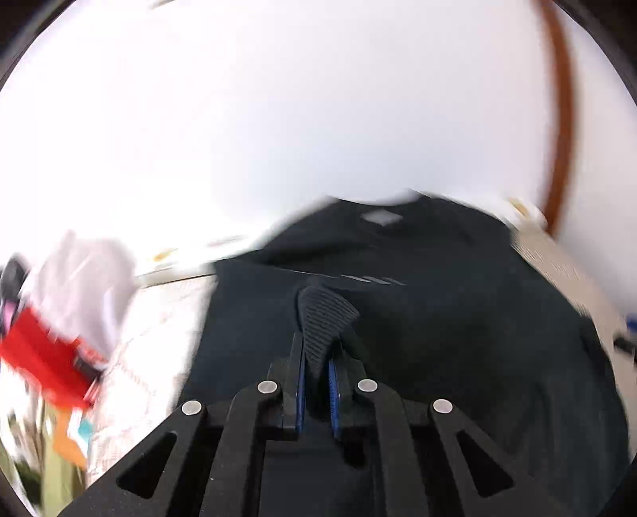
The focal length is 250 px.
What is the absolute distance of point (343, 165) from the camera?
347 millimetres

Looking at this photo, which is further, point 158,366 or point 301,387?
point 158,366

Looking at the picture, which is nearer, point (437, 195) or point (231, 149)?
point (231, 149)

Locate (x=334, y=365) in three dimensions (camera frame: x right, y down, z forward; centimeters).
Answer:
(0.8, 3.8, 9.8)

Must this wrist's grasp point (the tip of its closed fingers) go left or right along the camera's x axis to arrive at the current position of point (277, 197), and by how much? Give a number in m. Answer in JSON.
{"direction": "left", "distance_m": 0.059}

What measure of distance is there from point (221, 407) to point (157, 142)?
377 mm

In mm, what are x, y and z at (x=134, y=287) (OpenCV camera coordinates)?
(-359, 25, 386)

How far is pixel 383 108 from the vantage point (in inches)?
11.82

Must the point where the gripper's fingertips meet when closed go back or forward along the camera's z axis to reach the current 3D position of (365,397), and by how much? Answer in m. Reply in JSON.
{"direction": "back", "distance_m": 0.057}

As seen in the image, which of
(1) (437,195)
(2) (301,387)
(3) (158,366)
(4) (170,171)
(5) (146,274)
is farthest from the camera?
(1) (437,195)

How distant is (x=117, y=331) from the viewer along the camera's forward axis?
1.111ft

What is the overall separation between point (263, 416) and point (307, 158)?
1.125 ft

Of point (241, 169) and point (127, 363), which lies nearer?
point (127, 363)

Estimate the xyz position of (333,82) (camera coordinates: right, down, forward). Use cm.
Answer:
(2.5, -27.7, 26.9)

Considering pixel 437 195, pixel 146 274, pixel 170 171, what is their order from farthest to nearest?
pixel 437 195 → pixel 146 274 → pixel 170 171

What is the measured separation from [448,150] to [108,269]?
25.85 inches

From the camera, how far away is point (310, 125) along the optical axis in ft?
1.000

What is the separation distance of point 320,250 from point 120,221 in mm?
362

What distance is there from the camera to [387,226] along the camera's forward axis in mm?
362

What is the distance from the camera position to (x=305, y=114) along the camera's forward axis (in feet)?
0.966

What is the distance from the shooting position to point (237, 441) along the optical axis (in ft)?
0.179

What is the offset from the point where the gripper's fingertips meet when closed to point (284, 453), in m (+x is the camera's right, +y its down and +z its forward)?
(-0.022, 0.089, 0.005)

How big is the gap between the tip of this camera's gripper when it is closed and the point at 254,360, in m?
0.092

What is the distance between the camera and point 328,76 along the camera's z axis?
0.263 meters

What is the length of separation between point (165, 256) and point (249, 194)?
18.1 cm

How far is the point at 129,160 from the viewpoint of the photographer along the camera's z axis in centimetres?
27.2

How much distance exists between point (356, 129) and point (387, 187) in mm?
111
